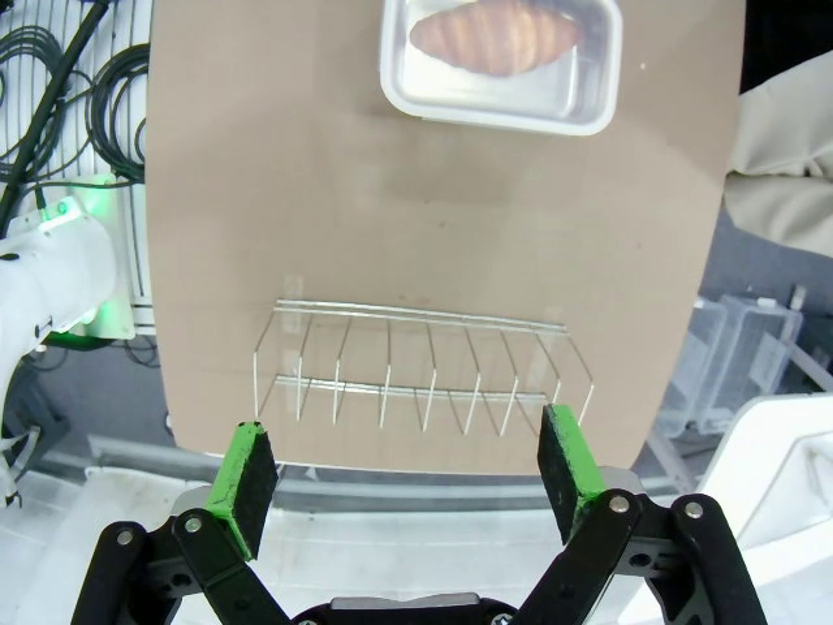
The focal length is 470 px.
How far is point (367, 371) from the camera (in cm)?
49.6
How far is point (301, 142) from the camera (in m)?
0.398
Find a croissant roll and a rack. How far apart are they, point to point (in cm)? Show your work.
Croissant roll: pixel (492, 38), depth ≈ 33.0 cm
Rack: pixel (432, 365), depth ≈ 49.5 cm
Gap across the image ≈ 27.7 cm
Depth gap = 49.5 - 33.0 = 16.5 cm
Total distance = sqrt(gap across the image^2 + depth gap^2) = sqrt(27.7^2 + 16.5^2) = 32.2 cm
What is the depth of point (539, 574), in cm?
149.9
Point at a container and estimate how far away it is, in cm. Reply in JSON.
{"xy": [565, 97], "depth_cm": 39.1}
